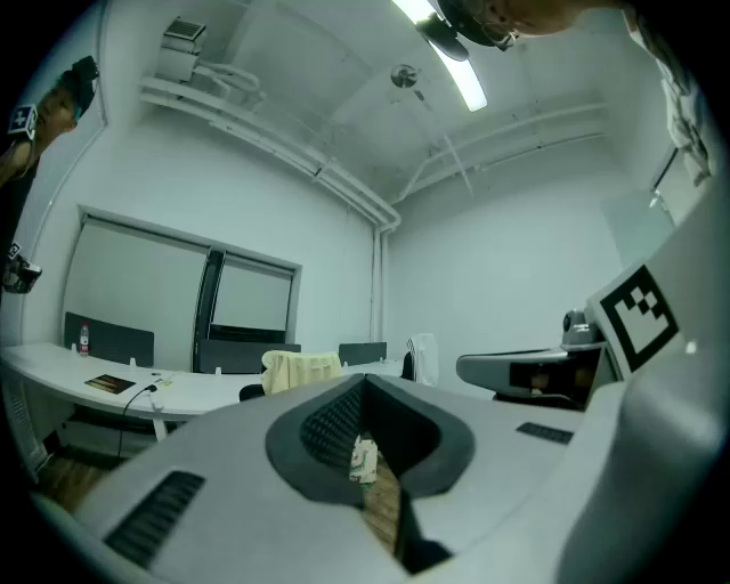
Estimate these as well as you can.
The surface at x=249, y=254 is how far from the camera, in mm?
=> I'd say 1371 mm.
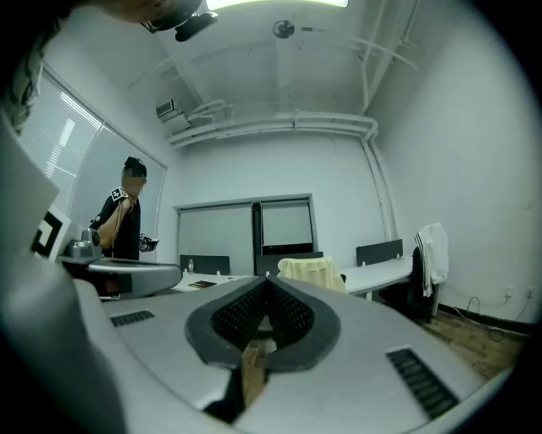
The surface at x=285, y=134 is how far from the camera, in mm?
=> I'd say 1916 mm.
